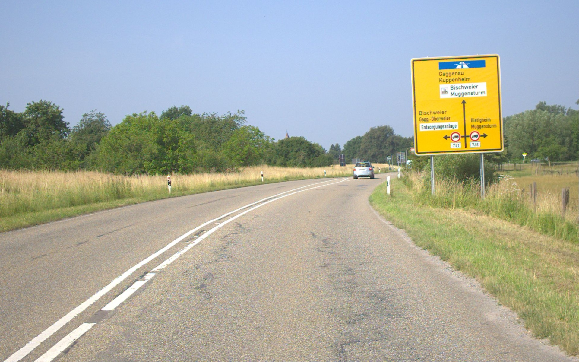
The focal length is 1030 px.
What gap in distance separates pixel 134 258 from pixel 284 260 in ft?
7.88

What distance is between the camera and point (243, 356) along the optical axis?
804 cm

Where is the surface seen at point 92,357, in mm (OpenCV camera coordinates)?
(-1510, 1386, 7989)

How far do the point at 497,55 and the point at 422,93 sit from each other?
2936 mm

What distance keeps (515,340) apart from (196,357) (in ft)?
8.86

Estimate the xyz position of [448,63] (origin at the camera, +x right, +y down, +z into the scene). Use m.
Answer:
(5.69, -4.00, 36.45)

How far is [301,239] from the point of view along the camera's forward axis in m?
19.5

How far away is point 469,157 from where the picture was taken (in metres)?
39.6

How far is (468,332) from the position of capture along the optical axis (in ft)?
29.4

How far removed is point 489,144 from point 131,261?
899 inches

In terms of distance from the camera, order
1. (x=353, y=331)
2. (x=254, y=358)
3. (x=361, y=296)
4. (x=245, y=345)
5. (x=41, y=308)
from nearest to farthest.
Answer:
(x=254, y=358)
(x=245, y=345)
(x=353, y=331)
(x=41, y=308)
(x=361, y=296)

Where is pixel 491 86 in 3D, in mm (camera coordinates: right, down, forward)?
(7145, -3159, 36290)

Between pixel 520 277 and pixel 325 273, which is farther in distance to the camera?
pixel 325 273

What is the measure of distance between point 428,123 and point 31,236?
742 inches

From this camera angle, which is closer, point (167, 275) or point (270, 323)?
point (270, 323)

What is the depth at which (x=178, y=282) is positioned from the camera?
1283cm

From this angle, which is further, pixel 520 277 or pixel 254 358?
pixel 520 277

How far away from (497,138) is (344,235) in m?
16.8

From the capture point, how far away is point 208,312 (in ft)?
33.9

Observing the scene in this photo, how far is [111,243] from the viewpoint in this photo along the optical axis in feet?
62.1

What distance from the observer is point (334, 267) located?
47.8 feet

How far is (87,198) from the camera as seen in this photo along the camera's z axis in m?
37.0

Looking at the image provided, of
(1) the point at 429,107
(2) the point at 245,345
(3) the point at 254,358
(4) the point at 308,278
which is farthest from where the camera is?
(1) the point at 429,107
